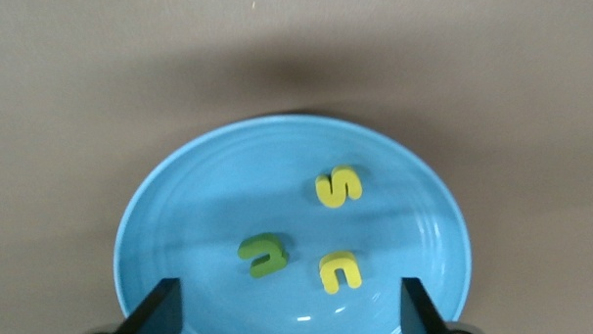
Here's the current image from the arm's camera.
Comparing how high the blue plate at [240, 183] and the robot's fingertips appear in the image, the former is higher.
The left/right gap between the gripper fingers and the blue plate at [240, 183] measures 3.2 centimeters left.
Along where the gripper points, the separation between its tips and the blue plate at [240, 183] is 5.0 centimeters.
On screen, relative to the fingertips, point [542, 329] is lower.
